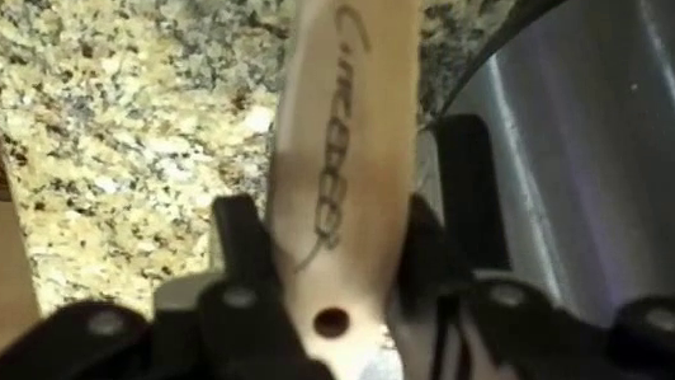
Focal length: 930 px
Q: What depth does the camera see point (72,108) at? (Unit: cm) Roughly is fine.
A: about 44 cm
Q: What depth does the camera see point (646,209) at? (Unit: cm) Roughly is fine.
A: about 28 cm
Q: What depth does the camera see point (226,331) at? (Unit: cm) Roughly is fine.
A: about 12 cm
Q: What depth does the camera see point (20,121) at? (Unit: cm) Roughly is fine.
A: about 45 cm
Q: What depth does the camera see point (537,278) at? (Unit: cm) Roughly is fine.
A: about 29 cm
